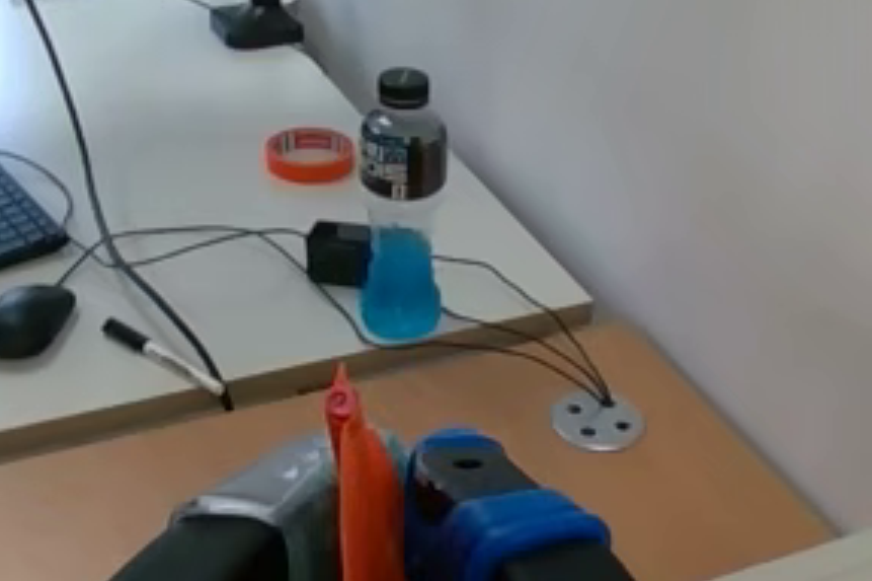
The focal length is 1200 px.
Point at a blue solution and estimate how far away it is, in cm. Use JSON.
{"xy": [402, 299], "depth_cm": 100.7}
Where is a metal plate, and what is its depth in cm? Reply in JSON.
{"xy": [593, 424], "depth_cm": 95.8}
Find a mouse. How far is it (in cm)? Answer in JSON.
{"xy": [25, 317], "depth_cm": 95.4}
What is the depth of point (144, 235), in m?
1.096
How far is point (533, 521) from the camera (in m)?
0.103
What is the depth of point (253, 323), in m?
1.007
